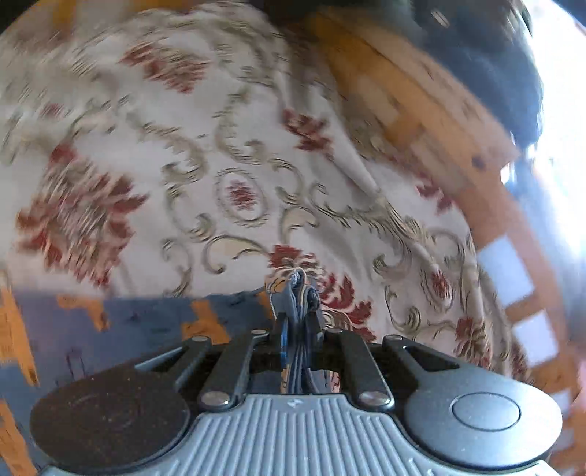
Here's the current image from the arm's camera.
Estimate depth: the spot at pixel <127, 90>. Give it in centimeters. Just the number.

27.0

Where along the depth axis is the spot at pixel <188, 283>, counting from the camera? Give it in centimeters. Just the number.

26.2

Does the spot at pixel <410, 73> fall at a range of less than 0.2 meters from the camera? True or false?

False

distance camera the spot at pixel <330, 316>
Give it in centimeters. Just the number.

31.6

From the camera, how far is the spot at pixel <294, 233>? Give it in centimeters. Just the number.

33.8

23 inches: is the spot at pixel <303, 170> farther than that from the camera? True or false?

False

